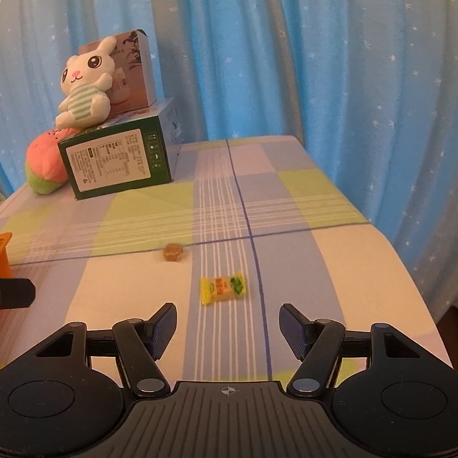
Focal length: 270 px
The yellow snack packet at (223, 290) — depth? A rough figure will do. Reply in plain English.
Roughly 259 mm.
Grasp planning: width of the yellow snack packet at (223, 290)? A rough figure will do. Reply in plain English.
Around 24 mm, I'd say.
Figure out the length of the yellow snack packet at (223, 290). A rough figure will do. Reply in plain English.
around 46 mm
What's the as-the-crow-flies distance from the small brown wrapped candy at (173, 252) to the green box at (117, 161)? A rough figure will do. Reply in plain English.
It's about 237 mm.
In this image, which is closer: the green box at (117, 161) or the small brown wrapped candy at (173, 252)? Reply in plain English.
Going with the small brown wrapped candy.
